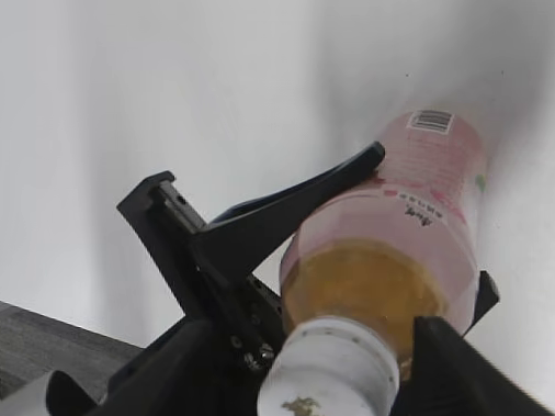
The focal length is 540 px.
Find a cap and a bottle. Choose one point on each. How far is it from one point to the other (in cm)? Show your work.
Cap: at (330, 386), depth ~ 11.5 cm
Bottle: at (381, 258), depth ~ 15.2 cm
Difference in the image plane ~ 3.0 cm
Depth difference = 15.2 - 11.5 = 3.7 cm
Straight-line distance = sqrt(difference in the image plane**2 + depth difference**2) = sqrt(3.0**2 + 3.7**2) = 4.8 cm
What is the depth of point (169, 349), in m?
0.101
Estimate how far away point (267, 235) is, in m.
0.195
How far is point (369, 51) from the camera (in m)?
0.322
